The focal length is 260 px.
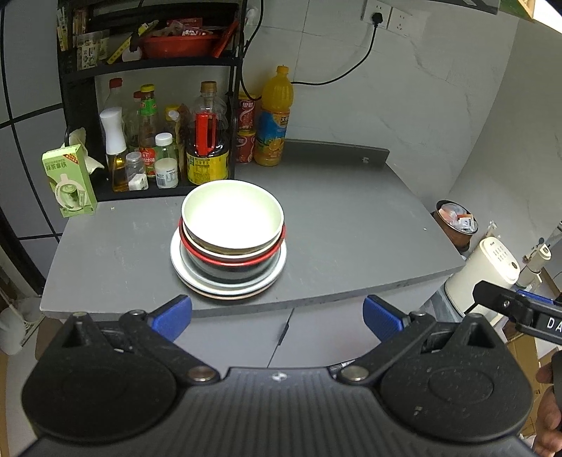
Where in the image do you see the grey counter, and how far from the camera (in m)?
(351, 229), 0.597 m

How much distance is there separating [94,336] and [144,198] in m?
0.545

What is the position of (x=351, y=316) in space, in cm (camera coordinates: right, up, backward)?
(17.1, -19.6, -60.4)

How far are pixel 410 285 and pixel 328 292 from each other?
0.279 metres

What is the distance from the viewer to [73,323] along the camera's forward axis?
7.1cm

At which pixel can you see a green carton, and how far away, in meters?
(69, 185), 0.408 meters

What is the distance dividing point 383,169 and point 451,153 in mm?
437

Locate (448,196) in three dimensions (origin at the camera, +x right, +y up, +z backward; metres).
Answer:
(0.865, 0.209, -1.143)

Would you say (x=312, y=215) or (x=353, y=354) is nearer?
(x=312, y=215)

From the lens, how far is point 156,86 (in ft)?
1.767

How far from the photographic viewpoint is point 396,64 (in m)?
0.663

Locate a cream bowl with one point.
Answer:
(231,218)

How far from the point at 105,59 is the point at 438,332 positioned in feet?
2.459

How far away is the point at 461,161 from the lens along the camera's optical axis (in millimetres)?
1047

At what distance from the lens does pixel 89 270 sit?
0.366 metres

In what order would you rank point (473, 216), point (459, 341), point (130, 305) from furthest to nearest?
point (473, 216)
point (130, 305)
point (459, 341)

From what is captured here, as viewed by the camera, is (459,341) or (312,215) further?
(312,215)

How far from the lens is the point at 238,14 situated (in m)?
0.401

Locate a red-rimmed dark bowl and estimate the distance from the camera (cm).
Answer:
[236, 264], 34.4 cm

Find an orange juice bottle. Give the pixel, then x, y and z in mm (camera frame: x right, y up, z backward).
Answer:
(274, 116), at (-19, 308, -620)

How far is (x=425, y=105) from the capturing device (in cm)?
79.2

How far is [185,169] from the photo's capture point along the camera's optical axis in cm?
58.8

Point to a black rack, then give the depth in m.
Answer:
[151,63], 0.376 m
